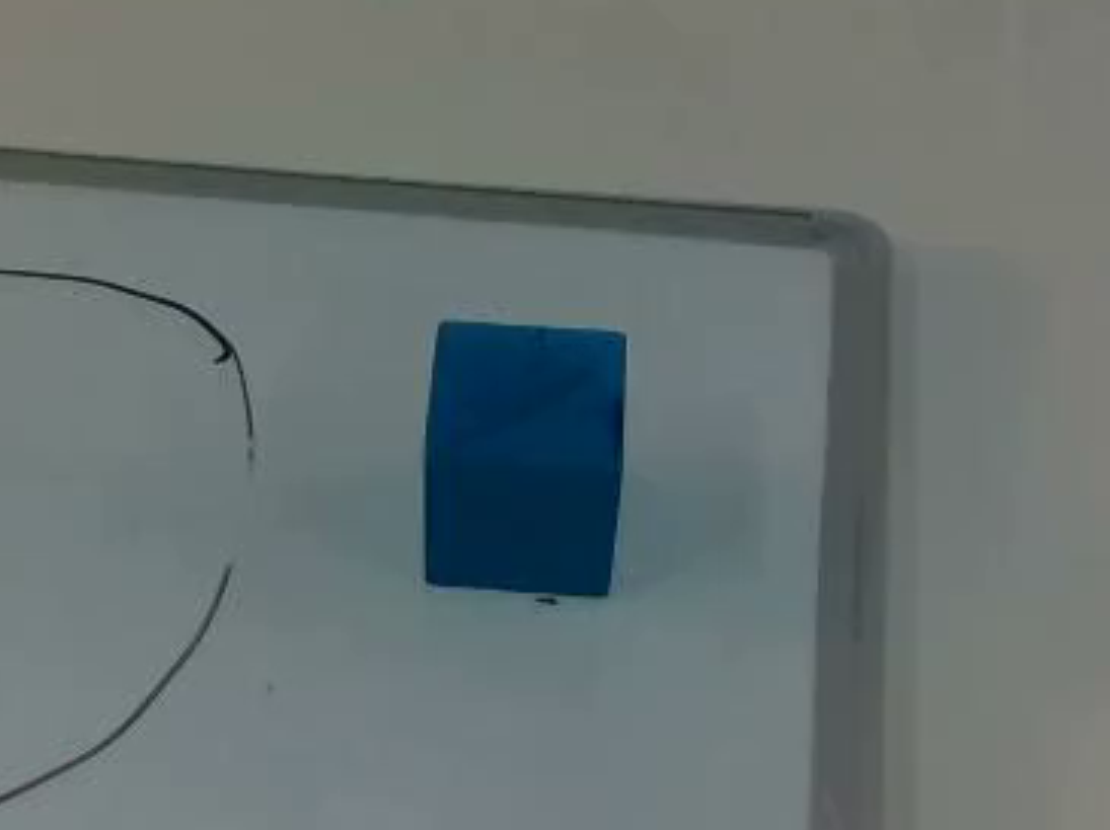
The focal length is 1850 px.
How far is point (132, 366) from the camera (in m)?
0.546
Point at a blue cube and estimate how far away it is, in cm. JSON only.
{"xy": [524, 421], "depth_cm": 45.1}
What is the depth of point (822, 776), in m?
0.441
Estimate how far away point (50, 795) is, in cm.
44.8
